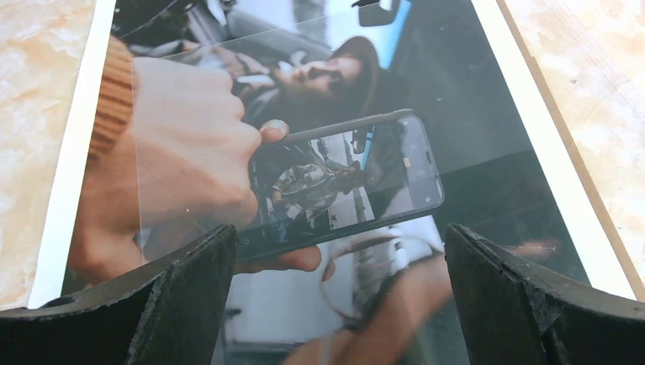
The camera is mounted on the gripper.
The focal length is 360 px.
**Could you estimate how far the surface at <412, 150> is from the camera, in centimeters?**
21.1 cm

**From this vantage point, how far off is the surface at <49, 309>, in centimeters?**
6.9 cm

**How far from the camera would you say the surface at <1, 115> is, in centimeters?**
25.8 cm

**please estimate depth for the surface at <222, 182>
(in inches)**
8.5 in

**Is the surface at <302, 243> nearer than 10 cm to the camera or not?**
nope

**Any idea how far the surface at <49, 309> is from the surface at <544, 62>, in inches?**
11.0 in

